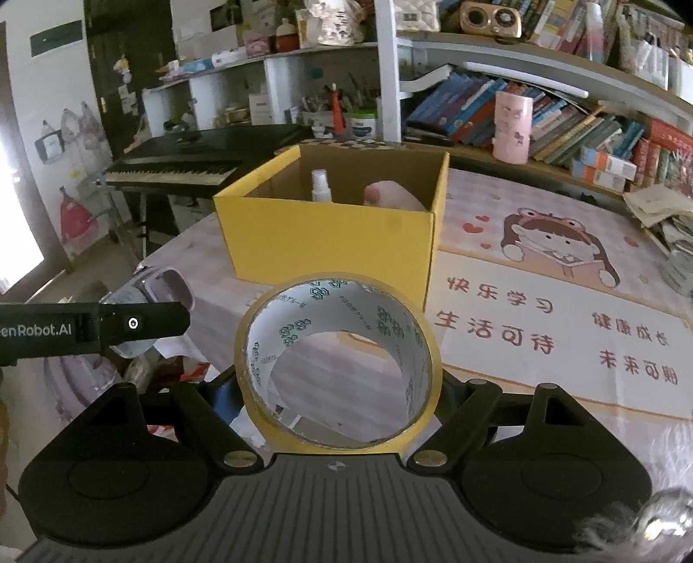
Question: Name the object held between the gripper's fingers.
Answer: It is a roll of packing tape.

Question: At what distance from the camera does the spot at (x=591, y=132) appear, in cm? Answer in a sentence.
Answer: It's about 51.6 centimeters away.

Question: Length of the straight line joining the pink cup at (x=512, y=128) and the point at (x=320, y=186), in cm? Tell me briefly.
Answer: Around 51.0 centimeters, point to point.

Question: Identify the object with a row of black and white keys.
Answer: An electronic keyboard.

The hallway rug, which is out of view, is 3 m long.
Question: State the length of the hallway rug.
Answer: 3 m.

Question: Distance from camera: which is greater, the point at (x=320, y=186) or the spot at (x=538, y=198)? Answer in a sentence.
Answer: That's the spot at (x=538, y=198).

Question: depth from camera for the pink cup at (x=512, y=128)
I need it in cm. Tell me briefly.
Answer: 56.5 centimeters, roughly.

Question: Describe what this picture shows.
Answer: A black gripper holds a roll of tape in front of a desk with a patterned cover, with an open box, crowded shelves and a keyboard behind it.

